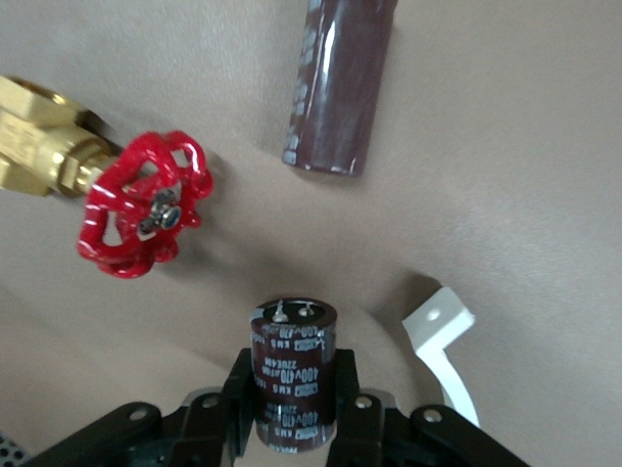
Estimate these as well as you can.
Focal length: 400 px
Between the longer brown cylinder at (338, 79) and the short dark-brown electrolytic capacitor at (294, 370), the distance is 96 mm.
The camera sees the short dark-brown electrolytic capacitor at (294, 370) at a depth of 132 mm.
The spot at pixel (507, 379) and the red-handled brass valve at (144, 206) are 170 mm apart.
Between the spot at pixel (100, 85) and the spot at pixel (219, 410), the more distant from the lens is the spot at pixel (100, 85).
Of the longer brown cylinder at (338, 79) and the spot at pixel (605, 79), the one nearer the lens is the longer brown cylinder at (338, 79).
Relative to the camera, the red-handled brass valve at (144, 206) sits at a depth of 114 mm.
